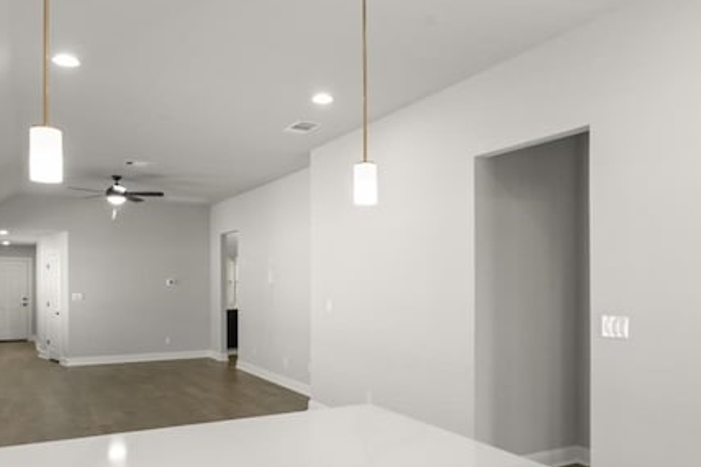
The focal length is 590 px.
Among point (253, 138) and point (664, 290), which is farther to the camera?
point (253, 138)

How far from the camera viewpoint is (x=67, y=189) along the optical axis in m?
8.51

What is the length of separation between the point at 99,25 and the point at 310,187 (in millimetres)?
3935

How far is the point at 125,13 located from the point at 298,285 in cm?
483

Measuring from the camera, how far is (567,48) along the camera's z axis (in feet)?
11.6

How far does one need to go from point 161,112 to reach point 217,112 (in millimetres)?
457

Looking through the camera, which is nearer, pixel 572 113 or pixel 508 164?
pixel 572 113

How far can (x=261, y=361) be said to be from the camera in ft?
27.5

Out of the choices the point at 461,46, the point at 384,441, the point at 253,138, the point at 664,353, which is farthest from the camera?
the point at 253,138

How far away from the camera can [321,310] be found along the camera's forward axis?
239 inches

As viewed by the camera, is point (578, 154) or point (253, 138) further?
point (253, 138)

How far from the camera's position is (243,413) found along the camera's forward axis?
6.04 metres

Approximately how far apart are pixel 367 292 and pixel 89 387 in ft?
14.3

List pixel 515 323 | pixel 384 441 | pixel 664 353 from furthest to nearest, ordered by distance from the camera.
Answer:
pixel 515 323 → pixel 664 353 → pixel 384 441

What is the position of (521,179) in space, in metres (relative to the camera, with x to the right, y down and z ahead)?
(1.24, -0.39, 4.48)

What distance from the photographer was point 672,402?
2962 mm

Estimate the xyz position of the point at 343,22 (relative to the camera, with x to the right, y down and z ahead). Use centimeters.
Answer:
(-5, -114, 326)

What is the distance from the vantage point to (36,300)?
13.5m

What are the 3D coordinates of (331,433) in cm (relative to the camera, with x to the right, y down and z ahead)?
(-7, 72, 210)

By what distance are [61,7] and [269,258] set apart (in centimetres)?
554

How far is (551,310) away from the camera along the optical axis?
15.0ft

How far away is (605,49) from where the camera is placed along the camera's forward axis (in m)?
3.34

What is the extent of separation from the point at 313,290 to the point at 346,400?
1.22 meters
